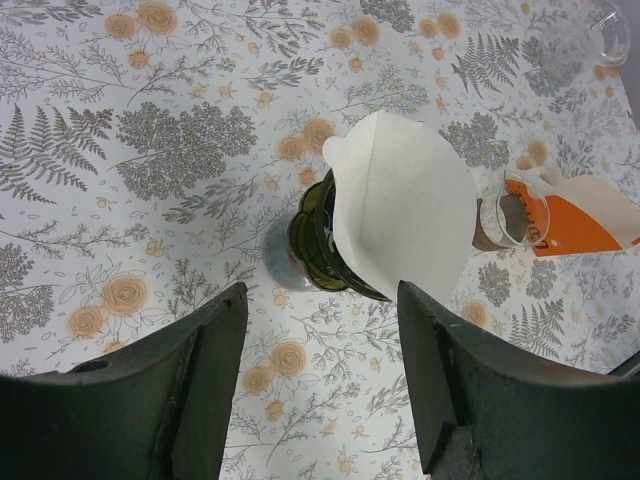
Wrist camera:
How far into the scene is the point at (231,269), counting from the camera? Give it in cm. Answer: 42.4 centimeters
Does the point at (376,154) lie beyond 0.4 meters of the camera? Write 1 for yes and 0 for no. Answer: 0
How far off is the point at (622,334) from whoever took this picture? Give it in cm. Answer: 62.9 centimeters
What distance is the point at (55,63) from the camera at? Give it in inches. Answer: 15.3 inches
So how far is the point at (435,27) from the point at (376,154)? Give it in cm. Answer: 44.1 centimeters
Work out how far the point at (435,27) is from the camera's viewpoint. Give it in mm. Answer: 570 millimeters
